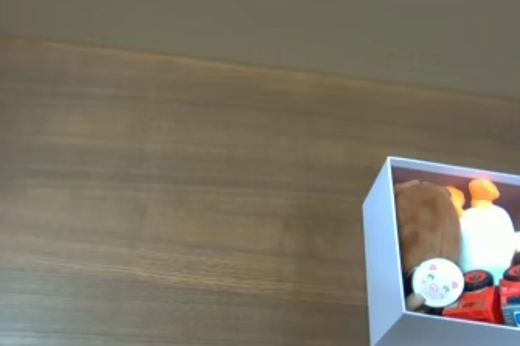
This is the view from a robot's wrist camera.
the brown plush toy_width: 2.3 inches
